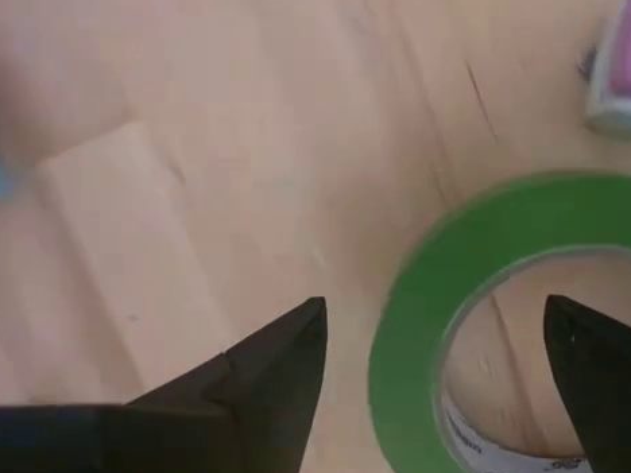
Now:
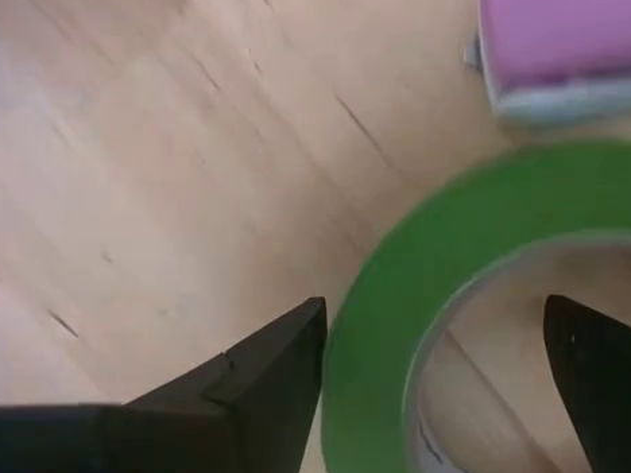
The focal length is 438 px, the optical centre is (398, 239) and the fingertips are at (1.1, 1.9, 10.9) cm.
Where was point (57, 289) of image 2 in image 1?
[182, 141]
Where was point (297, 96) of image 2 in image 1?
[433, 46]
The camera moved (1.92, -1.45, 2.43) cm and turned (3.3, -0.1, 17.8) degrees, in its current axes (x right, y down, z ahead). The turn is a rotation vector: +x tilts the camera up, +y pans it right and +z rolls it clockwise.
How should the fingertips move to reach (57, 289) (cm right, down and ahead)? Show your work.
Match in image 1: (182, 141)
Lens distortion: small
Without the rotation = (182, 141) rotated by (-3.3, 0.1, -17.8) degrees = (169, 237)
Shift in x = 169 - 57 = 112 px
Pixels from centre = 169 - 398 = -229 px
Depth = (focal length * move right - pixels from centre * move ahead) / shift = (438 * 1.92 - (-229) * 2.43) / 112 = (840.96 - (-556.47)) / 112 = 1397.43 / 112 = 12.5 cm
Right of the camera ≈ -9.9 cm
Down from the camera ≈ 1.4 cm
From the fingertips = (right, down, depth) - fingertips = (-9.9, 1.4, 12.5) - (1.1, 1.9, 10.9) = (-11.0, -0.5, 1.6) cm
Between the fingers? no
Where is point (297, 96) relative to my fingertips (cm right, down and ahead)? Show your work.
Match in image 1: (433, 46)
Lens distortion: small
Without the rotation = (433, 46) rotated by (-3.3, 0.1, -17.8) degrees = (377, 74)
Shift in x = 377 - 297 = 80 px
Pixels from centre = 377 - 398 = -21 px
Depth = (focal length * move right - pixels from centre * move ahead) / shift = (438 * 1.92 - (-21) * 2.43) / 80 = (840.96 - (-51.03)) / 80 = 891.99 / 80 = 11.1 cm
Right of the camera = (x - centre x) * depth / focal length = (297 - 398) * 11.1 / 438 = -2.6 cm
Down from the camera = (y - centre y) * depth / focal length = (96 - 239) * 11.1 / 438 = -3.6 cm
From the fingertips = (right, down, depth) - fingertips = (-2.6, -3.6, 11.1) - (1.1, 1.9, 10.9) = (-3.7, -5.5, 0.2) cm
Between the fingers? no
